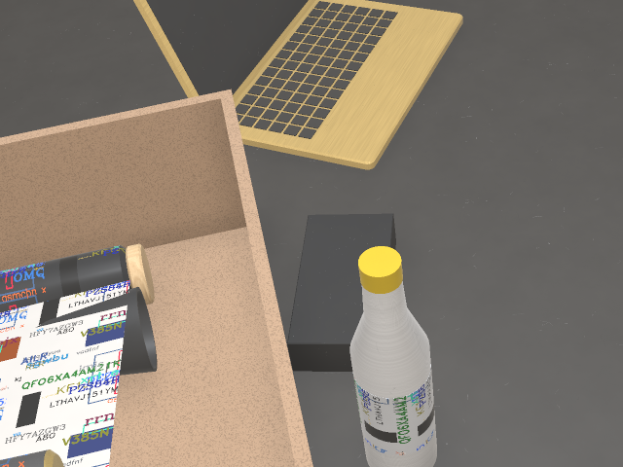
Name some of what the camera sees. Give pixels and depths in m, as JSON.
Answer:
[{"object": "bottle", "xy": [391, 369], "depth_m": 0.771}]

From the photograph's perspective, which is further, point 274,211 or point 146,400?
point 274,211

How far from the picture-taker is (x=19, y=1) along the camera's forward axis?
1.513 m

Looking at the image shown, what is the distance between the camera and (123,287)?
96.6 cm

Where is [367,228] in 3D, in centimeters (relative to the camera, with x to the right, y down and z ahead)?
(5.5, -0.5, 103.3)

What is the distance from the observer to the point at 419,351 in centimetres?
77.6

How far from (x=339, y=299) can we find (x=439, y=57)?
0.430 metres

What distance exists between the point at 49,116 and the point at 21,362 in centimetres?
47.3

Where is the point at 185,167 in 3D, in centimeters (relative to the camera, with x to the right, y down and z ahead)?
(-12.4, -6.5, 104.3)

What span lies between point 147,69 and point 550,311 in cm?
63.3

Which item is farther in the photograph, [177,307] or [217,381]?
[177,307]

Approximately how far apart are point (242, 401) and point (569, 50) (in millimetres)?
614

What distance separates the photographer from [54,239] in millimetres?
1075

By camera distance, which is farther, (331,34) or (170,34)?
(331,34)

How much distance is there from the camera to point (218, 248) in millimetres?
1092

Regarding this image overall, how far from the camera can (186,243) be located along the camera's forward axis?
3.620ft

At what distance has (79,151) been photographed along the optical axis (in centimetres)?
100.7

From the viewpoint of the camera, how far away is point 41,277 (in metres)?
1.001
